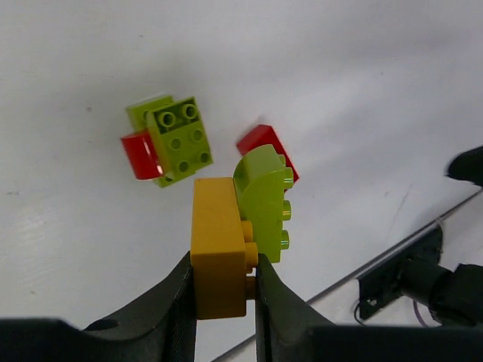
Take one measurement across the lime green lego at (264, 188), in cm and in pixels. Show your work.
Physical size ~ 5.3 cm
Endpoints: (258, 147), (277, 261)
Apparent size = sqrt((277 - 258)**2 + (261 - 147)**2) = 116 px
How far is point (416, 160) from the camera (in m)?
0.48
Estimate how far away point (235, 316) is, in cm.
13.3
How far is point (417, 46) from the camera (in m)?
0.41
